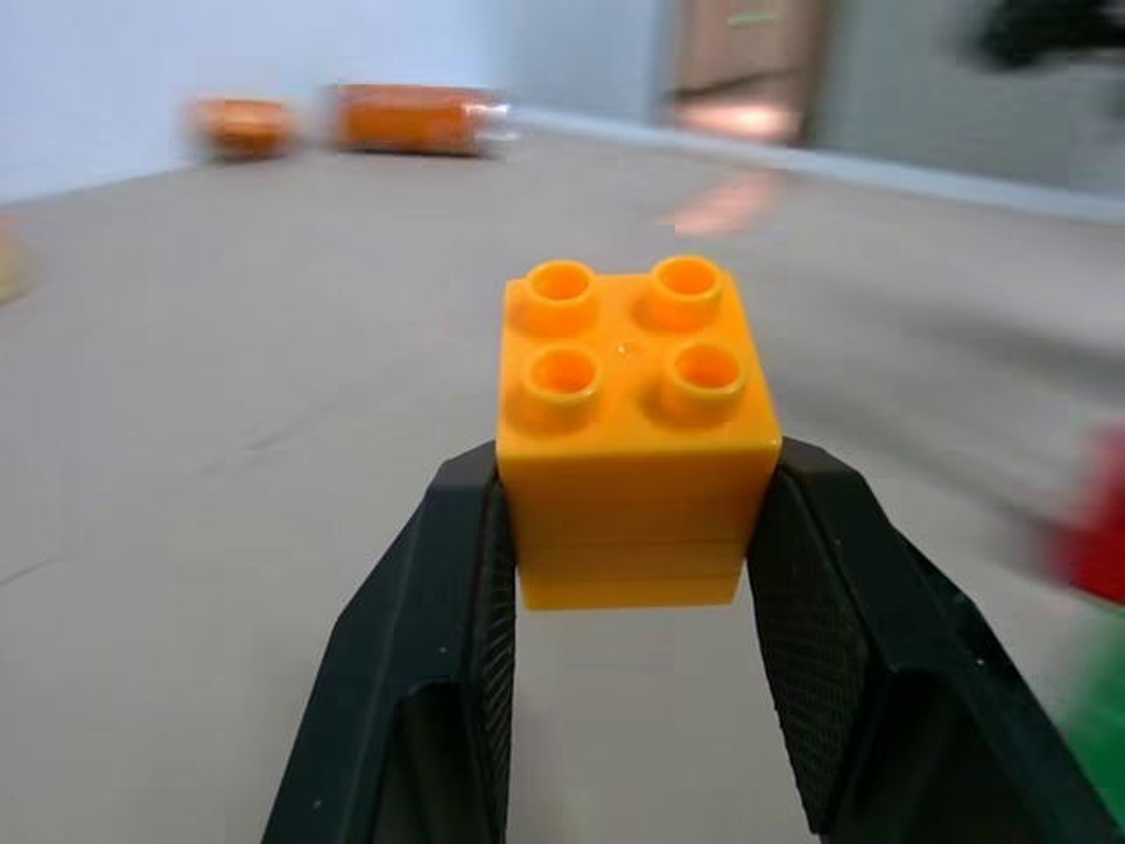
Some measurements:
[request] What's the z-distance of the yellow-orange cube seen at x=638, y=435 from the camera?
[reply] 7.8 centimeters.
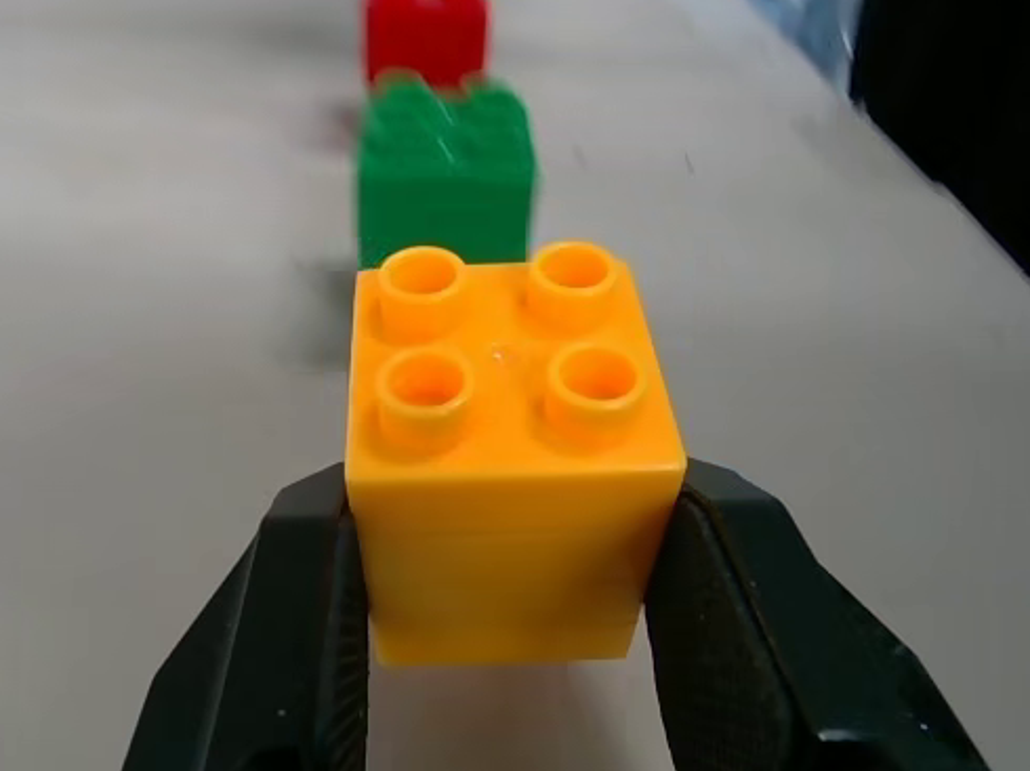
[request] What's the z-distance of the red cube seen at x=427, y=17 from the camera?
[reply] 19.4 centimeters.
